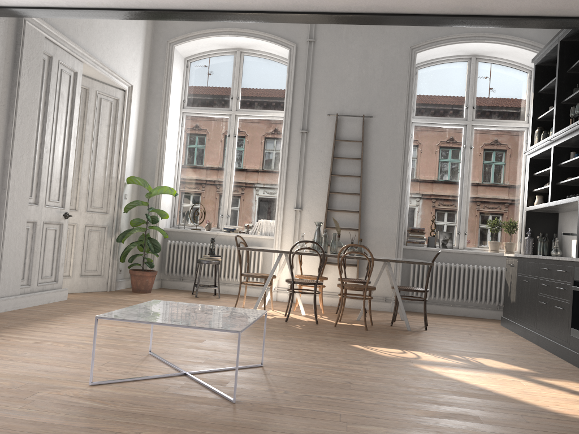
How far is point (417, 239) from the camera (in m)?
7.46
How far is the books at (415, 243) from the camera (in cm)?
745.4
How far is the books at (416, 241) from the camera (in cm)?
745.5
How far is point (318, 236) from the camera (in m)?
6.28
